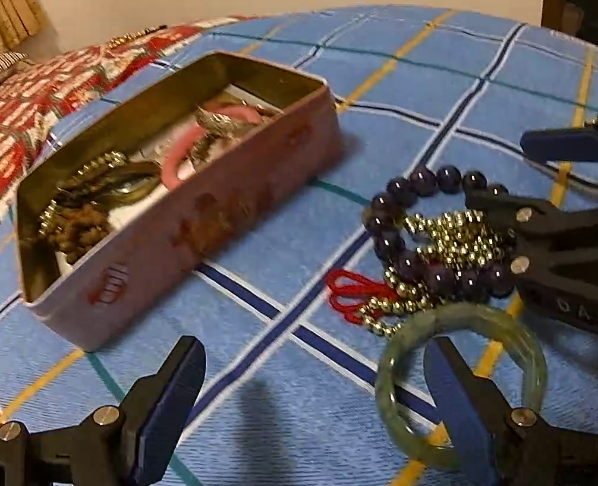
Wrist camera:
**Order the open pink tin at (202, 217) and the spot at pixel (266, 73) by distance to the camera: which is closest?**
the open pink tin at (202, 217)

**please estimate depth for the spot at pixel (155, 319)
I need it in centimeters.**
17.1 centimeters

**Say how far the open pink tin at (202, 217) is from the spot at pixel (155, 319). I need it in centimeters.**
5.7 centimeters

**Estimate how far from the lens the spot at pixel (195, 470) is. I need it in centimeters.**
11.9 centimeters

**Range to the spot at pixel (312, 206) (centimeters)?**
19.5 centimeters

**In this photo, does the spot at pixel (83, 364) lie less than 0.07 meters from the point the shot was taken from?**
no

